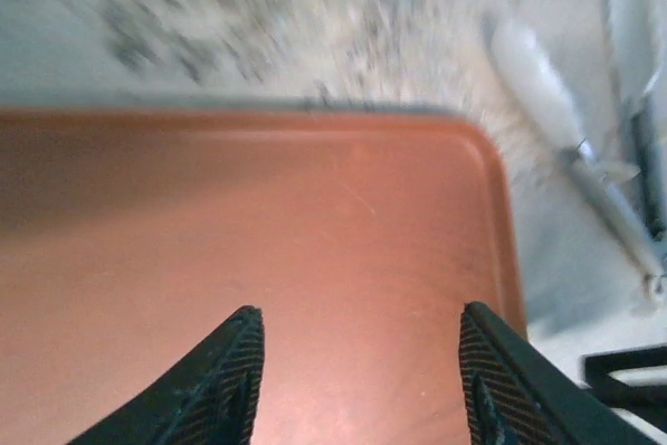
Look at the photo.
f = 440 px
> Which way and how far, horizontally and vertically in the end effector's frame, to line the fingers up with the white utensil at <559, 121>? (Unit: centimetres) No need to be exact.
right: 13 centimetres; down: 2 centimetres
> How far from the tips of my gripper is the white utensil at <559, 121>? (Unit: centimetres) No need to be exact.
approx. 24 centimetres
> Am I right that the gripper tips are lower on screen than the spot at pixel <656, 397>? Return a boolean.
false
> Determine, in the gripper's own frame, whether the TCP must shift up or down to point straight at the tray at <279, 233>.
down
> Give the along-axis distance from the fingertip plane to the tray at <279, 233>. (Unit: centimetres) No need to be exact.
approx. 10 centimetres
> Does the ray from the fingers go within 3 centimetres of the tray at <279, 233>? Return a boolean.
false
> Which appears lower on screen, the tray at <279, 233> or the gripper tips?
the gripper tips
